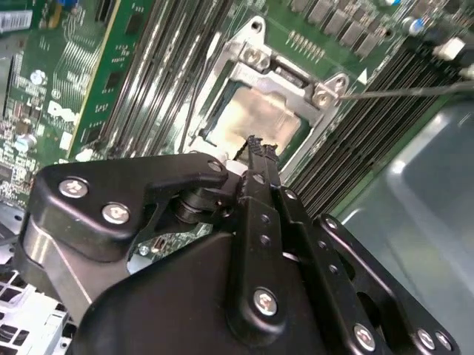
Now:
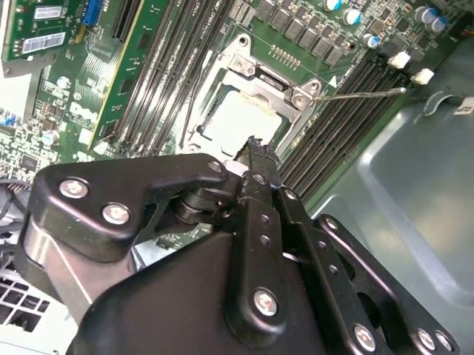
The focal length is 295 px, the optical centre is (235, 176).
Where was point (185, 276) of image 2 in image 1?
on the gripper
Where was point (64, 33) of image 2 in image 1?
[30, 13]
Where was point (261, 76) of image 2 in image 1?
[277, 70]
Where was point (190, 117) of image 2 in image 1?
[191, 119]
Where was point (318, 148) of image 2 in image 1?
[342, 155]
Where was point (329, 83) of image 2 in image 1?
[358, 78]
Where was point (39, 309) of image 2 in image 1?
[15, 342]
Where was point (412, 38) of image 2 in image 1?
[463, 23]
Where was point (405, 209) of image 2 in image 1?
[457, 233]
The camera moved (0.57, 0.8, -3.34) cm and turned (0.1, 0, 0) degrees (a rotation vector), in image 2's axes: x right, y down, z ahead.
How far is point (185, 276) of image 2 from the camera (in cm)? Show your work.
Match in image 1: it moves with the camera, so can't triangulate
Estimated depth ≈ 6.7 cm
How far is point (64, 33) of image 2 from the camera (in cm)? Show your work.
Match in image 1: (30, 13)
Lens distortion: small
With the camera's turn undone = (30, 13) rotated by (-0.1, 0, 0) degrees = (30, 14)
Disparity in x = 30 − 64 = -34 px
Pixels from centre = 30 − 235 = -205 px
Depth = (focal length × move right − pixels from centre × move ahead) / disparity = (295 × 0.57 − (-205) × (-3.34)) / (-34) = (168.15 − 684.7) / (-34) = -516.55 / (-34) = 15.2 cm
